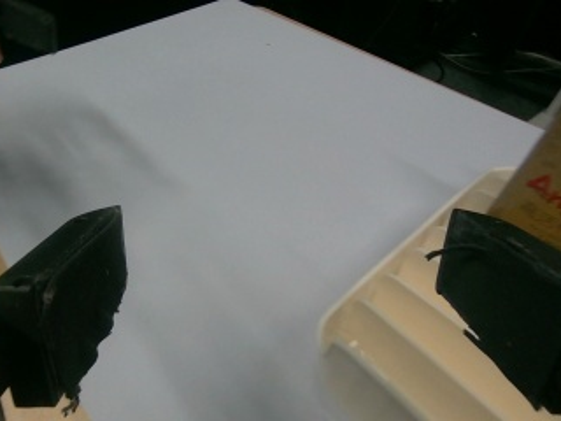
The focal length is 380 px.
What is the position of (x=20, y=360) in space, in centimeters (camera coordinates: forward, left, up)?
(5.7, 4.2, -2.4)

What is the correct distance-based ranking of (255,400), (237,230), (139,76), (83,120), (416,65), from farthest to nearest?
(416,65) > (139,76) > (83,120) > (237,230) > (255,400)

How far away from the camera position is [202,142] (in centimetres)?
39.3

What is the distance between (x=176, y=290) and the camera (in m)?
0.275

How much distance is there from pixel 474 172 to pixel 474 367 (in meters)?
0.232

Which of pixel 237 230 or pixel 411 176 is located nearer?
pixel 237 230

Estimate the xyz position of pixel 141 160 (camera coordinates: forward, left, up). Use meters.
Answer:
(0.369, 0.140, 0.050)

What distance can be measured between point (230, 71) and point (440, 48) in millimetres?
1703

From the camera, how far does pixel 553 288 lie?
2.64 inches

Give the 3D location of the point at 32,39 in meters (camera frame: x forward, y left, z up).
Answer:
(0.239, 0.166, 0.115)

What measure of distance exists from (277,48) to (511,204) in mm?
405

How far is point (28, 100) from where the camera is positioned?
1.399 ft

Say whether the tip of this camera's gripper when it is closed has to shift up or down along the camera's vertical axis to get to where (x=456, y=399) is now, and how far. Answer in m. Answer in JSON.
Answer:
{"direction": "down", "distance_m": 0.081}

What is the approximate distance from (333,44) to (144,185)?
0.366m

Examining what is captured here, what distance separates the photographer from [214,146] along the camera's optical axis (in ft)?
1.278

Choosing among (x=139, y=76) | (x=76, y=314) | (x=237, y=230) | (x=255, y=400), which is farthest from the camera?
(x=139, y=76)

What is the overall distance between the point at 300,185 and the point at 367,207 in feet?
0.206

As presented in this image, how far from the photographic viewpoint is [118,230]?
0.263ft

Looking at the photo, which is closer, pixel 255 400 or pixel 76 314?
pixel 76 314

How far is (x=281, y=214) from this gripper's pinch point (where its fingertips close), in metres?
0.219

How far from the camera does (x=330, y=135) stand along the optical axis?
41.2 centimetres

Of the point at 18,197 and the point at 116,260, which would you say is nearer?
the point at 116,260

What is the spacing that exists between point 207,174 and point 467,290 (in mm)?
300

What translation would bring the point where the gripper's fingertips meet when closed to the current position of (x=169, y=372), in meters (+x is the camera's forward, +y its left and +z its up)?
(0.122, 0.068, -0.096)

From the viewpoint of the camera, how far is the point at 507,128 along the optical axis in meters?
0.440

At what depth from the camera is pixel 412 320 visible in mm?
221

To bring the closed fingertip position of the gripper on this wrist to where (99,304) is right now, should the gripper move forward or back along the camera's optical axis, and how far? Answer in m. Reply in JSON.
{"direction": "back", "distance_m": 0.041}
